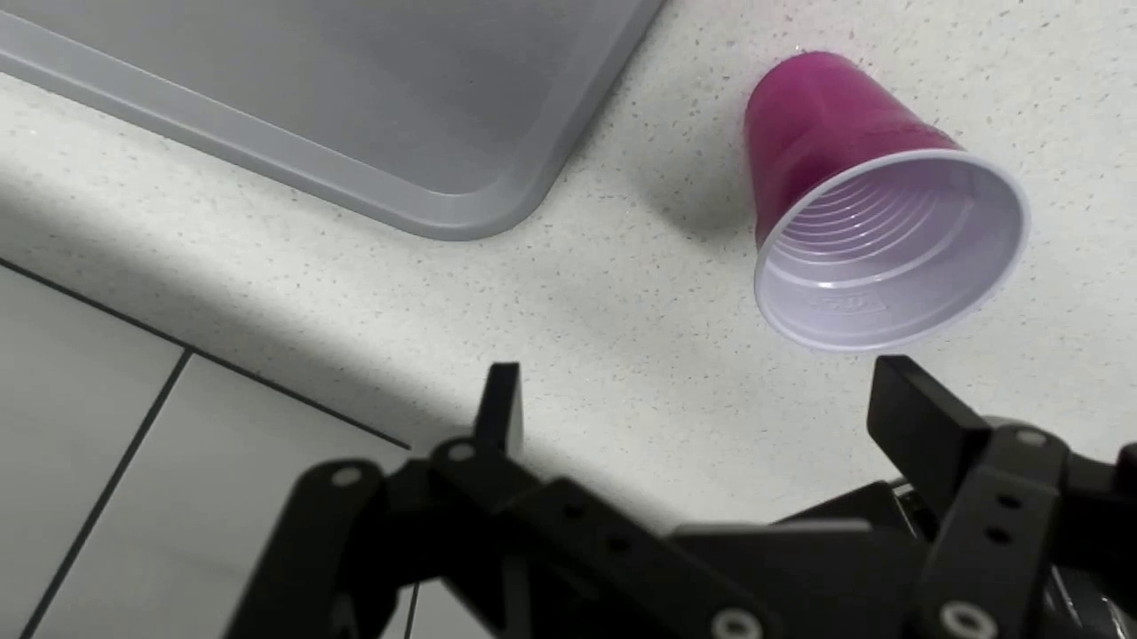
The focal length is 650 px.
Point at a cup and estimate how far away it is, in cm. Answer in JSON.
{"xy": [894, 216], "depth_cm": 27.4}
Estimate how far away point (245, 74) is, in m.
0.30
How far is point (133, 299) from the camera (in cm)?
40.7
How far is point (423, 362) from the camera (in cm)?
44.8
